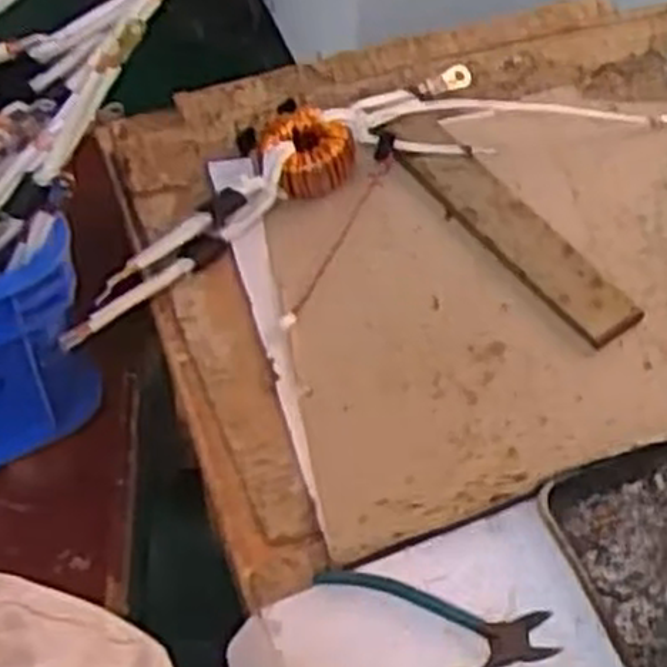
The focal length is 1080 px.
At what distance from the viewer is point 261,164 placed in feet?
2.934

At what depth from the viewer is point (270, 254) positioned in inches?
35.07

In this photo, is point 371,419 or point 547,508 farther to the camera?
point 371,419

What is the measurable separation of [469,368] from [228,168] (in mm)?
277

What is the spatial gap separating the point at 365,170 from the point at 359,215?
0.048 meters

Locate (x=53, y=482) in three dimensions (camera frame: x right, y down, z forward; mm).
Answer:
(-217, 115, 881)

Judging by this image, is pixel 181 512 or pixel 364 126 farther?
pixel 181 512

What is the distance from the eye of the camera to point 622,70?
1027mm

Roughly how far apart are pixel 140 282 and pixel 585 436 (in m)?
0.358

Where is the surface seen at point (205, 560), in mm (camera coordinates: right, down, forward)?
(-170, 306, 1512)

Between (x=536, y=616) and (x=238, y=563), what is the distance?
0.647 ft

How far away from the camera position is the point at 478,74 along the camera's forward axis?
1.002 metres

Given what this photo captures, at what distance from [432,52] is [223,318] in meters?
0.347

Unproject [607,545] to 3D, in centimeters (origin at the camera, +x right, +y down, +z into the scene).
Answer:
(17.8, 13.7, 69.9)

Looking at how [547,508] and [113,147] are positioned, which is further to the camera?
[113,147]

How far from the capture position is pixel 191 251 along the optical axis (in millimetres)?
855

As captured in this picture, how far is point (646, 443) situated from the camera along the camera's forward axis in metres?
0.715

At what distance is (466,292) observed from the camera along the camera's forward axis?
86.6 cm

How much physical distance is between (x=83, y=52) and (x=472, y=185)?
1.112ft

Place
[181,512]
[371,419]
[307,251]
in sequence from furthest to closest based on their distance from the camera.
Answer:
[181,512]
[307,251]
[371,419]

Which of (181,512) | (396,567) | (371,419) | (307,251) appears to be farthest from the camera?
(181,512)

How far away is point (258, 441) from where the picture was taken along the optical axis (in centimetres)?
78.3

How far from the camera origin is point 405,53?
1011mm
